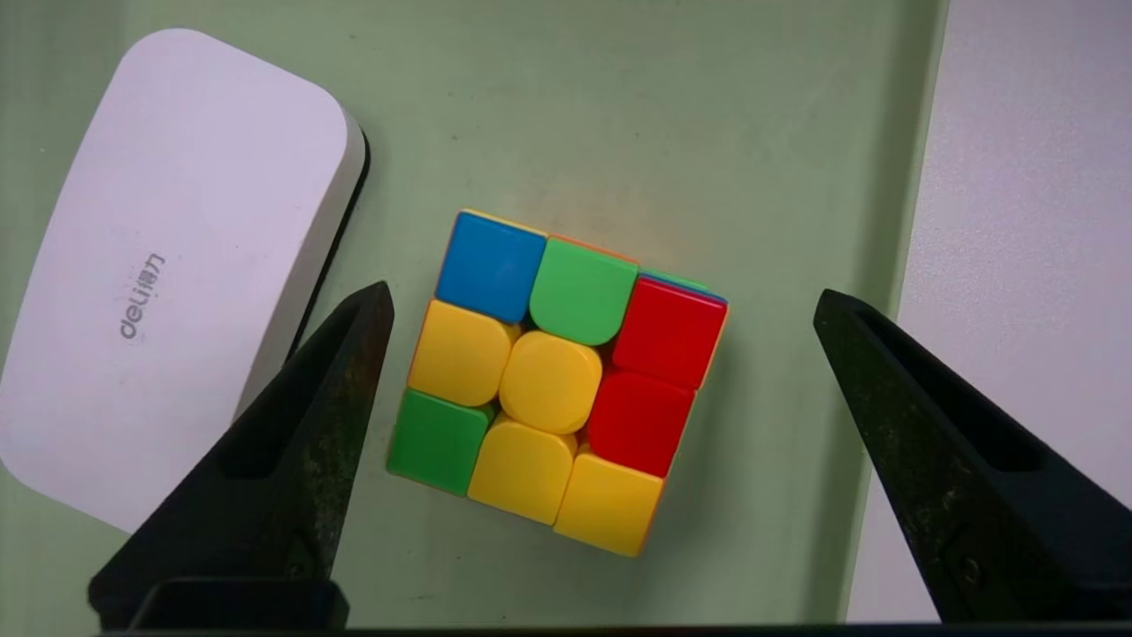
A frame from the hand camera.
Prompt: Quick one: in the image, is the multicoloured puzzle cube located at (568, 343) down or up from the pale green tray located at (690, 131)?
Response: Down

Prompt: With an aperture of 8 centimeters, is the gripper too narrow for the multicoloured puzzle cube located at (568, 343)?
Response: No

